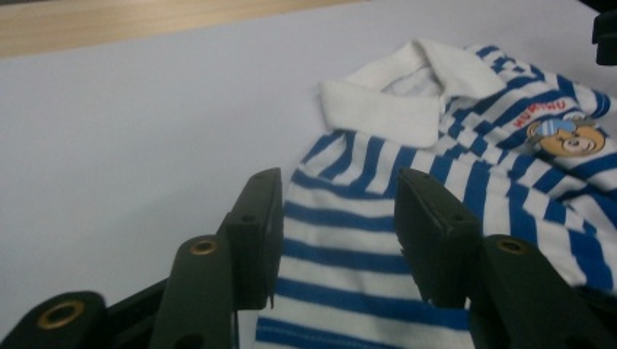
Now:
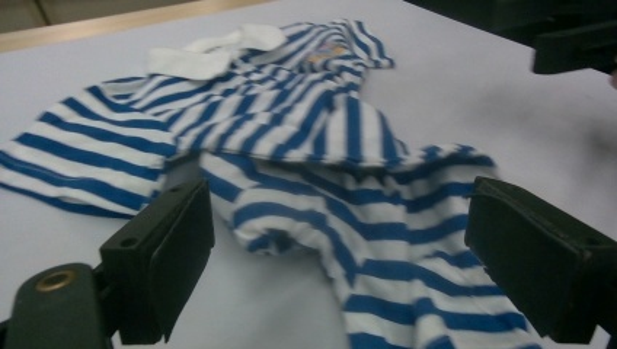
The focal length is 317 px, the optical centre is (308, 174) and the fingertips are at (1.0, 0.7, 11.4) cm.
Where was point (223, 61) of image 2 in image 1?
[433, 118]
